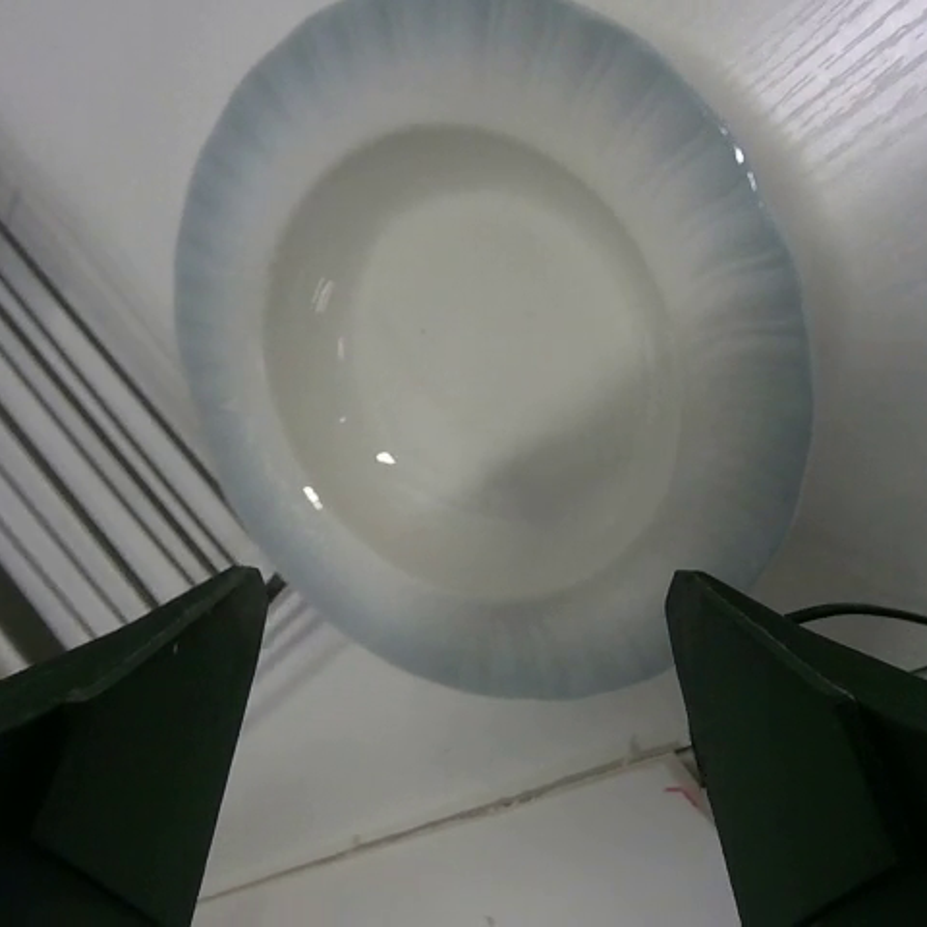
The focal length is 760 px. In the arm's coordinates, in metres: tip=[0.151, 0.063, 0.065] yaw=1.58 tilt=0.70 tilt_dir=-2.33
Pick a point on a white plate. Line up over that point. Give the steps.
White plate: at (491, 329)
Where the gripper would land: (606, 456)
Error right in the picture ≈ -0.037 m
Error up in the picture ≈ 0.032 m
Picture right, in the arm's axes = (cos(yaw), sin(yaw)) = (cos(1.58), sin(1.58)) = (-0.009, 1.000)
Picture up, in the arm's axes = (-sin(yaw), cos(yaw)) = (-1.000, -0.009)
Move = error right · picture right + error up · picture up = -0.037 · (-0.009, 1.000) + 0.032 · (-1.000, -0.009) = (-0.032, -0.037) m
Goal = tip + move = (0.151, 0.063) + (-0.032, -0.037) = (0.119, 0.026) m
Distance to move = √((-0.032)² + (-0.037)²) = 0.049 m
Lined up before the move (within 0.02 m)? 0.049 ≥ 0.02, so no
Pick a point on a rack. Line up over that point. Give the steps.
Rack: at (24, 452)
Where the gripper would land: (606, 456)
Error right in the picture ≈ -0.286 m
Error up in the picture ≈ -0.050 m
Picture right, in the arm's axes = (cos(yaw), sin(yaw)) = (cos(1.58), sin(1.58)) = (-0.009, 1.000)
Picture up, in the arm's axes = (-sin(yaw), cos(yaw)) = (-1.000, -0.009)
Move = error right · picture right + error up · picture up = -0.286 · (-0.009, 1.000) + (-0.050) · (-1.000, -0.009) = (0.053, -0.286) m
Goal = tip + move = (0.151, 0.063) + (0.053, -0.286) = (0.204, -0.223) m
Distance to move = √(0.053² + (-0.286)²) = 0.291 m
Lined up before the move (within 0.02 m)? 0.291 ≥ 0.02, so no
